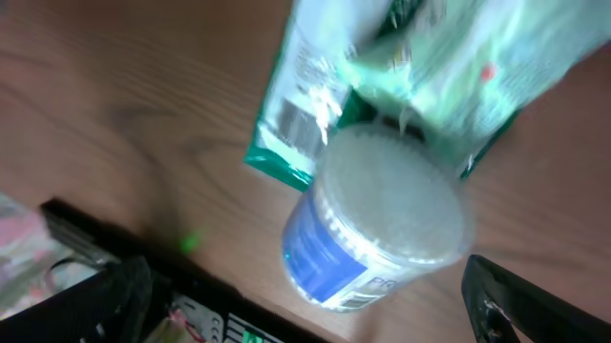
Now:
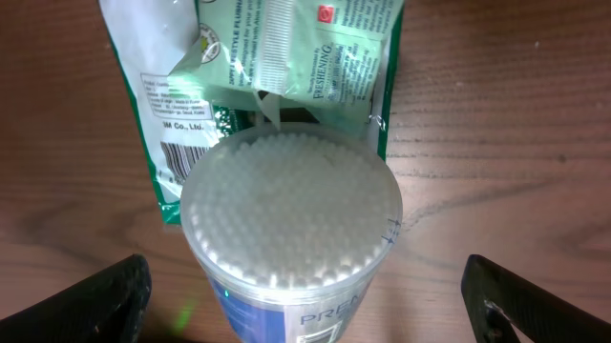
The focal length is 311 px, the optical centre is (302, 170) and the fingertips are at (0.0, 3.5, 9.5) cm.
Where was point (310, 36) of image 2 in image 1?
[469, 84]
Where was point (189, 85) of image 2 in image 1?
[354, 74]
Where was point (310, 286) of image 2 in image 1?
[396, 258]
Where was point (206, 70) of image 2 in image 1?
[382, 73]
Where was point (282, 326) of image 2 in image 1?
[352, 277]
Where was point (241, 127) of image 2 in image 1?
[361, 118]
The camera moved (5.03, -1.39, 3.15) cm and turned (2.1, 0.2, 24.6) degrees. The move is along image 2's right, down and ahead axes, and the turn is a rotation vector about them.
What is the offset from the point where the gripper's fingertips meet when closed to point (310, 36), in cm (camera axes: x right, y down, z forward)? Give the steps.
Same point in image 1: (469, 84)
Lens distortion: small
Without the rotation = (469, 84) rotated by (-2.1, -0.2, -24.6) degrees = (418, 36)
Parallax in x = 418 - 310 = 108 px
Pixels from centre = 418 - 302 = 116 px
Depth = (focal length · move right - pixels from centre · move ahead) / parallax = (311 · 5.03 - 116 · 3.15) / 108 = (1564.33 - 365.4) / 108 = 1198.93 / 108 = 11.1 cm
Right of the camera = (x - centre x) · depth / focal length = (310 - 302) · 11.1 / 311 = 0.3 cm
Down from the camera = (y - centre y) · depth / focal length = (36 - 170) · 11.1 / 311 = -4.8 cm
From the fingertips = (right, down, depth) - fingertips = (0.3, -4.8, 11.1) - (0.0, 3.5, 9.5) = (0.3, -8.3, 1.6) cm
Is that point where the fingertips would close? no
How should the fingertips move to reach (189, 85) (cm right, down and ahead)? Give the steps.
Same point in image 1: (354, 74)
Lens distortion: small
Without the rotation = (354, 74) rotated by (-2.1, -0.2, -24.6) degrees = (311, 74)
Parallax in x = 311 - 189 = 122 px
Pixels from centre = 311 - 302 = 9 px
Depth = (focal length · move right - pixels from centre · move ahead) / parallax = (311 · 5.03 - 9 · 3.15) / 122 = (1564.33 - 28.35) / 122 = 1535.98 / 122 = 12.6 cm
Right of the camera = (x - centre x) · depth / focal length = (189 - 302) · 12.6 / 311 = -4.6 cm
Down from the camera = (y - centre y) · depth / focal length = (85 - 170) · 12.6 / 311 = -3.4 cm
From the fingertips = (right, down, depth) - fingertips = (-4.6, -3.4, 12.6) - (0.0, 3.5, 9.5) = (-4.6, -6.9, 3.1) cm
Is that point where the fingertips would close? no
